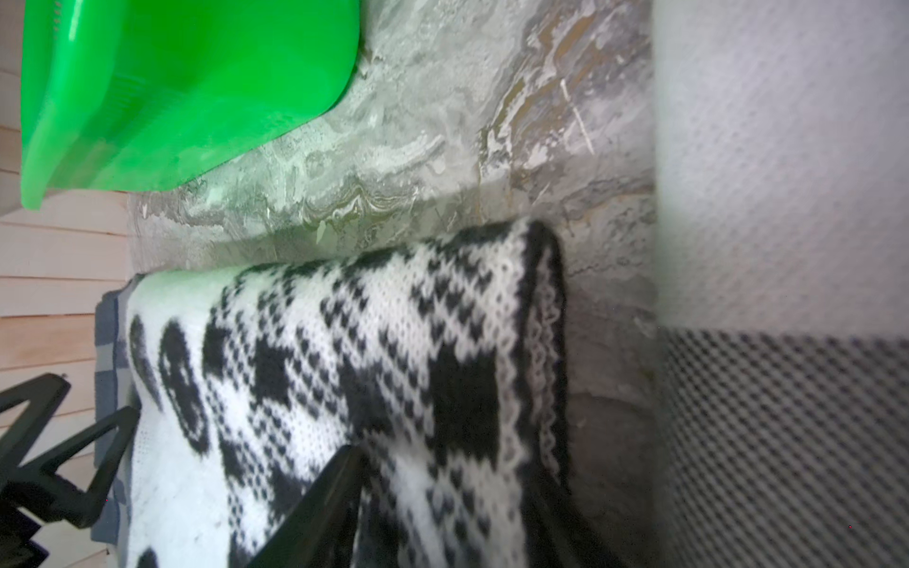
(1) How far must I push the gripper forward so the fingertips line up with the green basket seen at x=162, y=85?
A) 7.4 cm
B) 3.5 cm
C) 15.8 cm
Solution: A
(2) Whether the green basket is to the gripper's right.
A) No
B) Yes
Solution: A
(3) For the green basket, give the up-or-down offset from the gripper's boresight in the wrist image.
A) down: 9.6 cm
B) up: 9.6 cm
Solution: B
